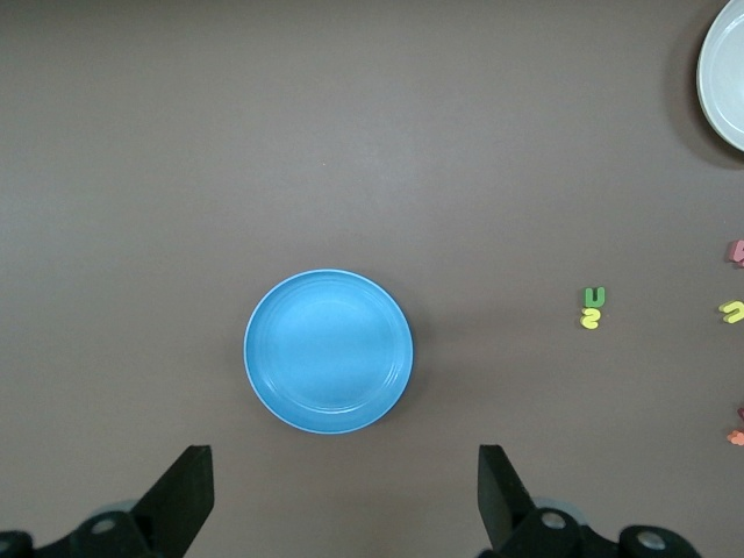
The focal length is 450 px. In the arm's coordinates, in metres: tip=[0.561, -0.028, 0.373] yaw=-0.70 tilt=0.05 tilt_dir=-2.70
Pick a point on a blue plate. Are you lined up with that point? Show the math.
Blue plate: at (327, 352)
Going straight down, the gripper lands at: (374, 294)
Error right in the image ≈ -0.059 m
Error up in the image ≈ -0.072 m
Image right, in the arm's axes = (cos(yaw), sin(yaw)) = (cos(-0.70), sin(-0.70)) = (0.765, -0.644)
Image up, in the arm's axes = (-sin(yaw), cos(yaw)) = (0.644, 0.765)
Move = error right × image right + error up × image up = -0.059 × (0.765, -0.644) + (-0.072) × (0.644, 0.765) = (-0.092, -0.017) m
Goal = tip + move = (0.561, -0.028) + (-0.092, -0.017) = (0.469, -0.045) m
Distance to move = √((-0.092)² + (-0.017)²) = 0.094 m
Lined up (within 0.02 m)? 0.094 ≥ 0.02, so no
